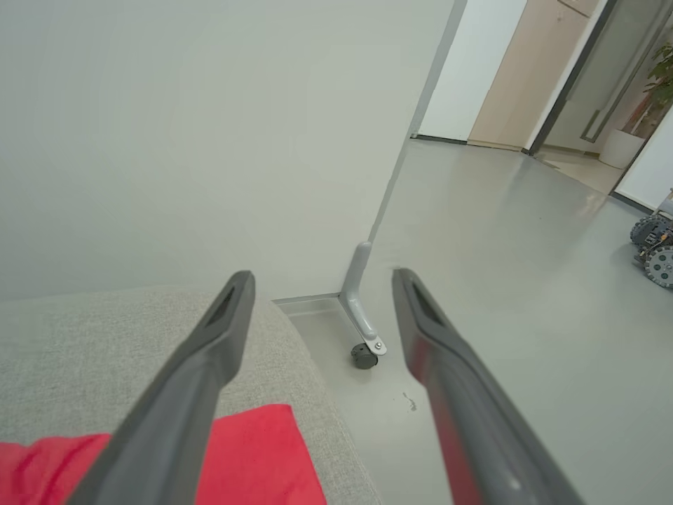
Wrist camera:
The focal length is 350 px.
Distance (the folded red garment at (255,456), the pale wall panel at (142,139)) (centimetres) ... 48.1
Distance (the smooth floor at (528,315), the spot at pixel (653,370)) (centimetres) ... 45.1
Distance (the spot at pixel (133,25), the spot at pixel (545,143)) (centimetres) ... 422.6
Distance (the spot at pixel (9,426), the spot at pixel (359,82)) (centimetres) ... 63.9
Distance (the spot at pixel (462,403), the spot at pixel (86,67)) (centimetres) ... 58.1
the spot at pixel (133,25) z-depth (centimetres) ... 42.8
